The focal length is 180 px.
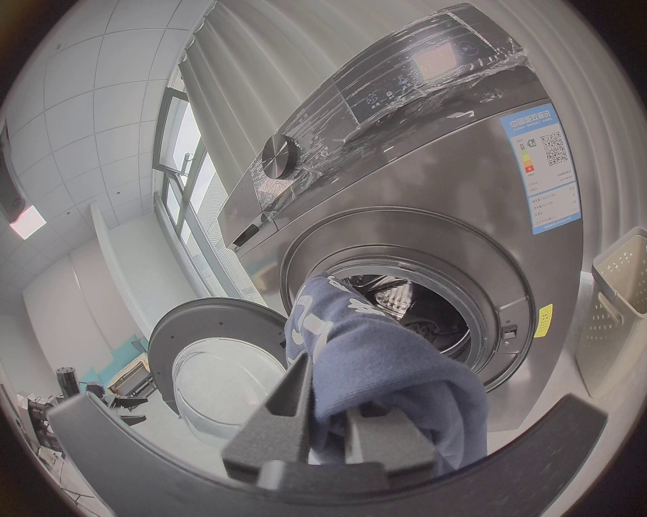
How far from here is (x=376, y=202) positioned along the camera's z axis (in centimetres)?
17.7

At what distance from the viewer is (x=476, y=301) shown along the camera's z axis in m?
0.17

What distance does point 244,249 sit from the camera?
1.225 feet

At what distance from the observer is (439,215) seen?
149 mm

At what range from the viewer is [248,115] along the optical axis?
76.0 centimetres

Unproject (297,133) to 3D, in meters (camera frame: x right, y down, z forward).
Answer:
(-0.032, -0.151, 0.182)

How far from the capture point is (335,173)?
18.1 centimetres

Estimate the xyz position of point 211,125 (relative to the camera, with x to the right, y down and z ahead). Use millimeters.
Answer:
(-810, -959, 924)

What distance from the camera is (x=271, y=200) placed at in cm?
24.3

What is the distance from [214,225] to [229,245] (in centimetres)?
211.2

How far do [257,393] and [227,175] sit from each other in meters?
1.28

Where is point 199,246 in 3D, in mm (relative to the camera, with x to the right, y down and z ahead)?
(-1863, -179, 2281)

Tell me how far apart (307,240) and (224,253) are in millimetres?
2416

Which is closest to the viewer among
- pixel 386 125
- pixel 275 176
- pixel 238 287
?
pixel 386 125

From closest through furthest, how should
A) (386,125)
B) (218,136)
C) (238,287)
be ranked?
(386,125) < (218,136) < (238,287)

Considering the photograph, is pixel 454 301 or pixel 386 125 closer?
pixel 386 125

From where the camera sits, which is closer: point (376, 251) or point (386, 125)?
point (386, 125)

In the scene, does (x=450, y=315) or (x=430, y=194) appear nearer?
(x=430, y=194)

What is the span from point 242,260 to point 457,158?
0.44 metres

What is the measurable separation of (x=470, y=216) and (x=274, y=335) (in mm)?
387

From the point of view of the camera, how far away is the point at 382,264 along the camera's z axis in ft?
0.70

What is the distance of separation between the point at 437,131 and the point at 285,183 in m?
0.18

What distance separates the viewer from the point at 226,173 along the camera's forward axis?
105.7 cm
